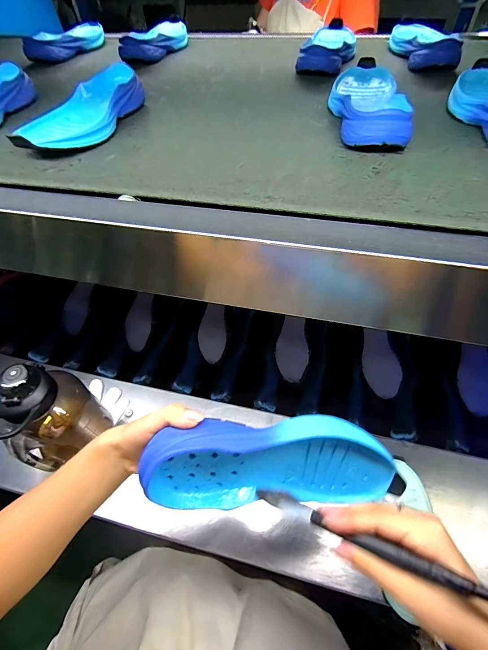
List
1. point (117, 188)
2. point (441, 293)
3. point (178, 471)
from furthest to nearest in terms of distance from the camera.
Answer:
point (441, 293) → point (117, 188) → point (178, 471)

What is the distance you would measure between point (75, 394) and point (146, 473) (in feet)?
0.97

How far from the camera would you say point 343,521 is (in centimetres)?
24.8

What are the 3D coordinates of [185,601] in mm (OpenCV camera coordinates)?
(-72, 337, 382)

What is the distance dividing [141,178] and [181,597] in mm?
509

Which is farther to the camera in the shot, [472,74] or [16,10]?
[16,10]

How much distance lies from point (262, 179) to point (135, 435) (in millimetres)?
298

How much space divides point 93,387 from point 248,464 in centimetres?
45.0

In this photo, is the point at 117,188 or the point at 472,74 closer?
the point at 117,188

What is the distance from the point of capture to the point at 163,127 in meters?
0.45

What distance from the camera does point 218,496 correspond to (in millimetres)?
295

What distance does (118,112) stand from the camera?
45.5 cm

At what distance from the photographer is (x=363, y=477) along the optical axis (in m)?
0.32

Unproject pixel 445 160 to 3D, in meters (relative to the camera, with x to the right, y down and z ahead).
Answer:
(0.231, -0.189, 0.360)

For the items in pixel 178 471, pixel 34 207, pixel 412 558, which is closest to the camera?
pixel 412 558

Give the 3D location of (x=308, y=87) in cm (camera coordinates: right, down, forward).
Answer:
(10.9, -40.0, 52.7)

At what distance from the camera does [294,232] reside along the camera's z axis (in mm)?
286

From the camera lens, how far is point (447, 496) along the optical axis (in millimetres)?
514

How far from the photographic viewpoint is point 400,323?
2.169ft

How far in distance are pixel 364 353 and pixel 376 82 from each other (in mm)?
483

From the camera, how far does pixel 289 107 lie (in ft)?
1.57

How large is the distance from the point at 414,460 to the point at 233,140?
594 mm
